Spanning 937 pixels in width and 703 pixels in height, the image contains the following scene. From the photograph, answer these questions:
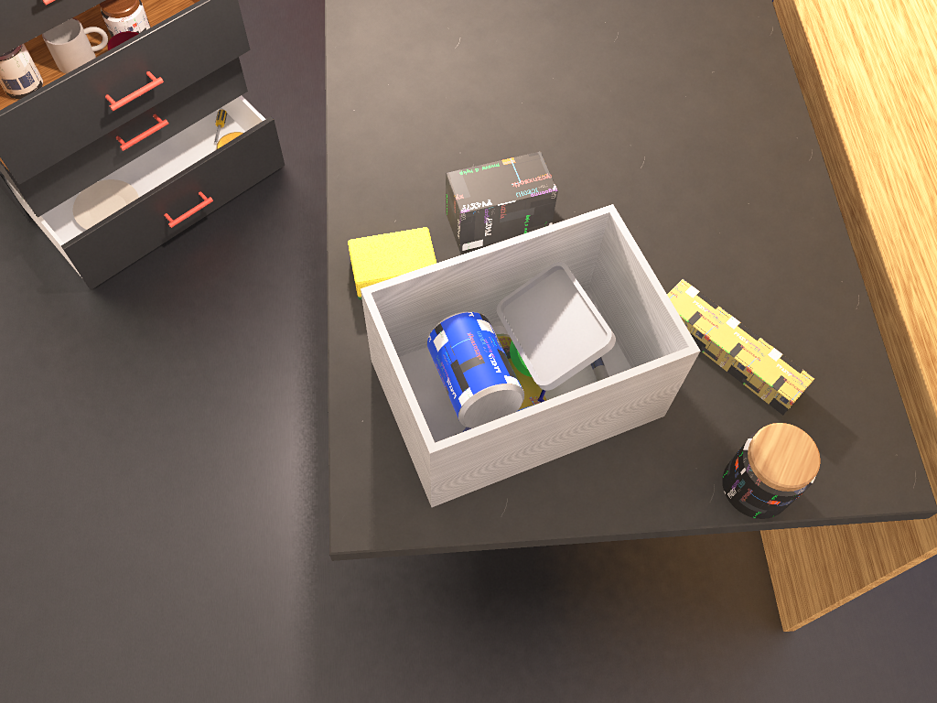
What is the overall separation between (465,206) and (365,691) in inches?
36.96

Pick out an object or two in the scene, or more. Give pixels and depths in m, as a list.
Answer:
- can [474,369]: 0.932 m
- sponge [389,255]: 1.133 m

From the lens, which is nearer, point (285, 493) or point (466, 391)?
point (466, 391)

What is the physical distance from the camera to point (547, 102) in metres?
1.309

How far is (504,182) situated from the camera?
3.728 ft

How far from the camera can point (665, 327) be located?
0.975 meters

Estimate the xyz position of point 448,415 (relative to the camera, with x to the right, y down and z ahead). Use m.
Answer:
(-0.023, 0.076, 1.076)

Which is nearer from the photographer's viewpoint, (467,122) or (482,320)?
(482,320)

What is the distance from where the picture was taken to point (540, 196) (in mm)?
1131

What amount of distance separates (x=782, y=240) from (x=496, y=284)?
42.4 cm

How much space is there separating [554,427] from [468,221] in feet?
1.023

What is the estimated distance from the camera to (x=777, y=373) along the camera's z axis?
1075 millimetres

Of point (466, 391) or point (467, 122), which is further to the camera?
point (467, 122)

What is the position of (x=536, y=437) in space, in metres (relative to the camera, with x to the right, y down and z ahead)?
(0.072, 0.091, 0.961)

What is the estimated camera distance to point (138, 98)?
1.728 metres

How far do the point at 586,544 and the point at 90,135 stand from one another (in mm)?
1221

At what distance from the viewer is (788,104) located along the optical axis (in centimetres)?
131.9

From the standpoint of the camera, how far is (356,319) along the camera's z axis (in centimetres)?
113.5
